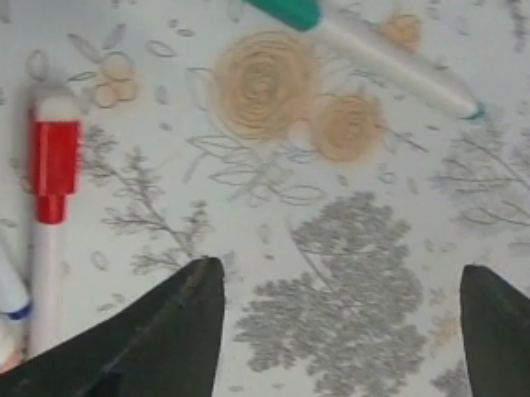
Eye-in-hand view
What would a ruler say the red pen cap at (56, 118) is, lengthwise?
(a) 26 mm
(b) 41 mm
b
Tell me how wide the red pen cap at (56, 118) is. (in mm)
13 mm
Estimate the distance between the camera and the red pen cap at (56, 118).
(a) 68 mm
(b) 204 mm
(c) 39 mm
(d) 117 mm
b
